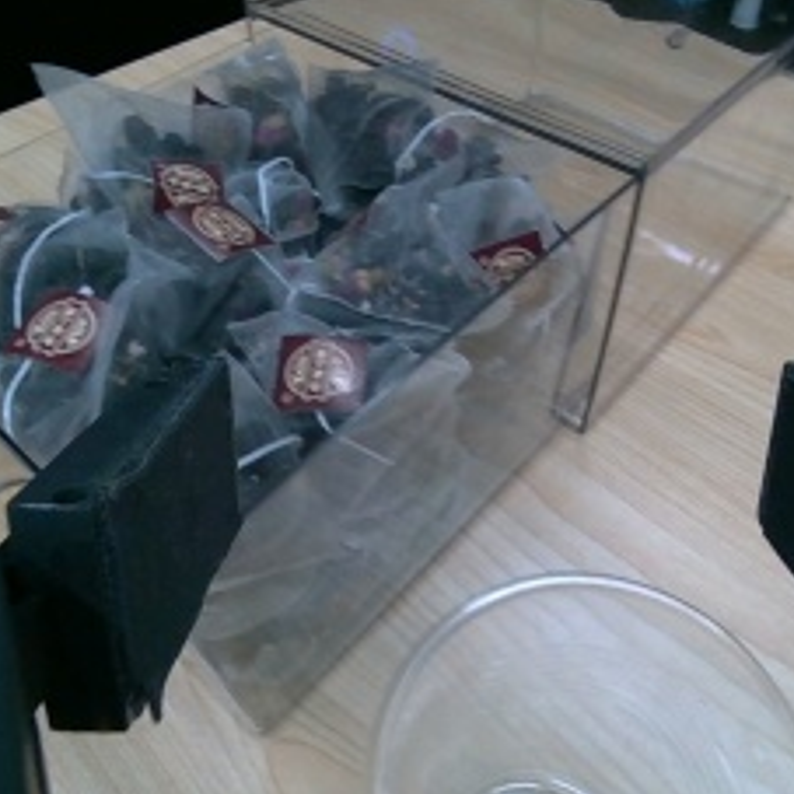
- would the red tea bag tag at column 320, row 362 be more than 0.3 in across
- Yes
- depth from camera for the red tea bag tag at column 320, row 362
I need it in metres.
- It's about 0.169 m away.
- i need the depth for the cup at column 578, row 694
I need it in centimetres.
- 21.3 cm, roughly.
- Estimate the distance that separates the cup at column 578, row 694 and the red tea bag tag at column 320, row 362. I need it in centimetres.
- roughly 12.2 cm
